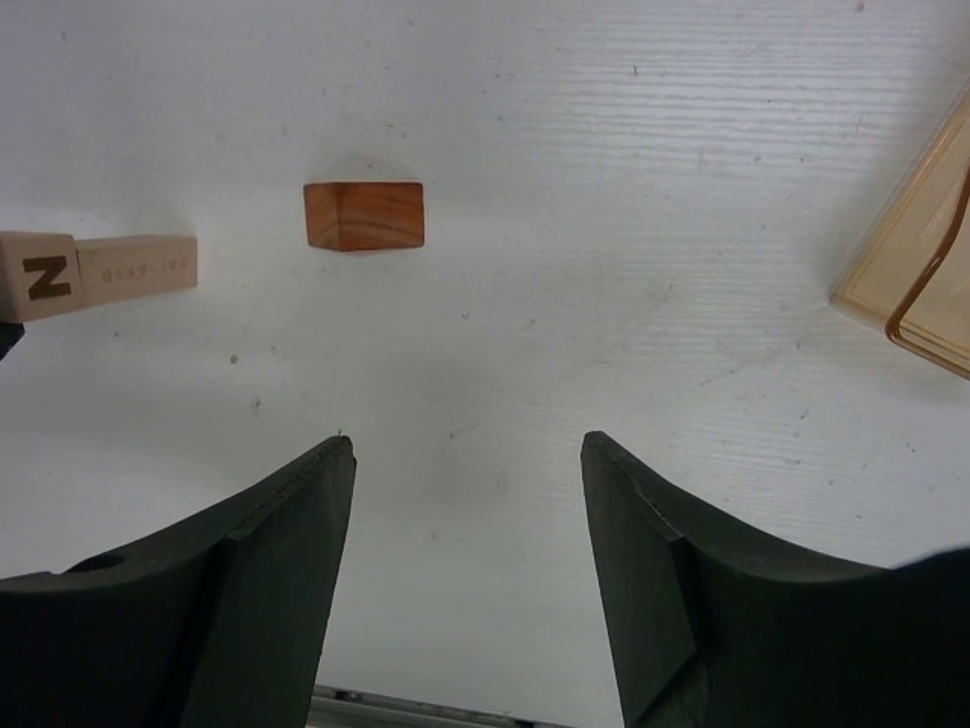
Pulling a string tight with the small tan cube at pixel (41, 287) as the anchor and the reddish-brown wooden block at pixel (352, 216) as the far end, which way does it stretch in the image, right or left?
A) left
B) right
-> B)
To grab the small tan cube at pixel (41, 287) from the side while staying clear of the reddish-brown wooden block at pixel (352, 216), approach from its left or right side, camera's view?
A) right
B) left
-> B)
